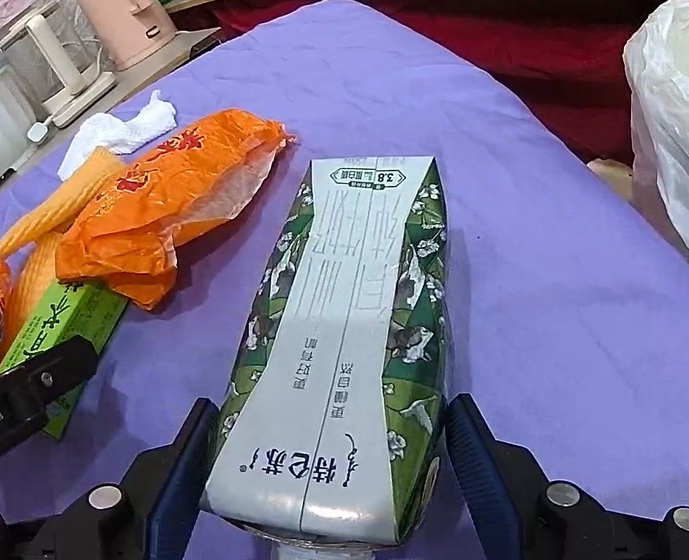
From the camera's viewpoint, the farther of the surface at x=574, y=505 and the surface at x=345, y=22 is the surface at x=345, y=22.
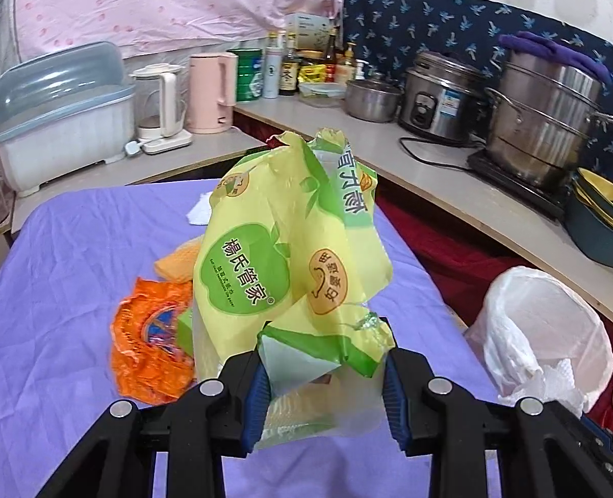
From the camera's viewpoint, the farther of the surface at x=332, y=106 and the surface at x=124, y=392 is the surface at x=332, y=106.
